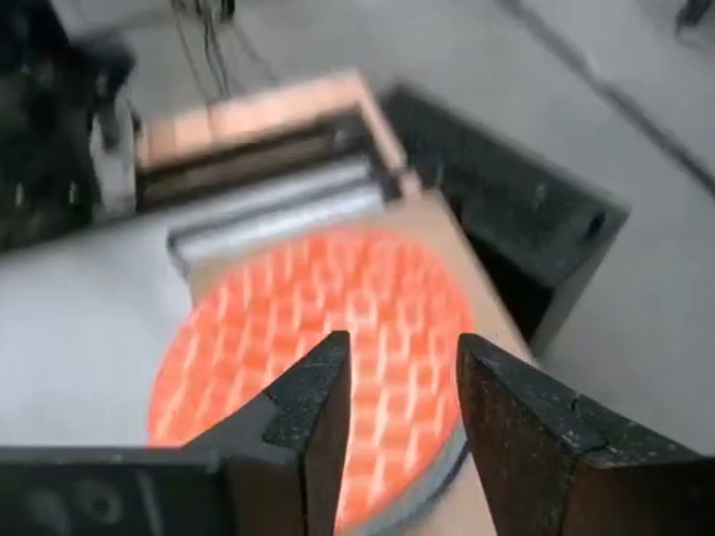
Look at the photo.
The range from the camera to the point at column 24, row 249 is 0.56 metres.
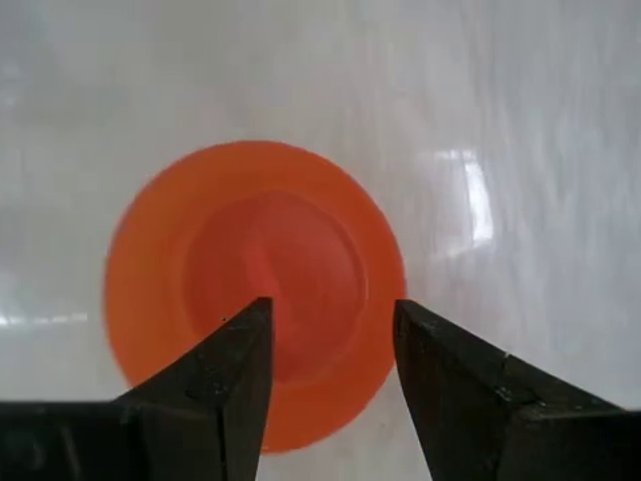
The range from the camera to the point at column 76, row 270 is 0.22 metres.
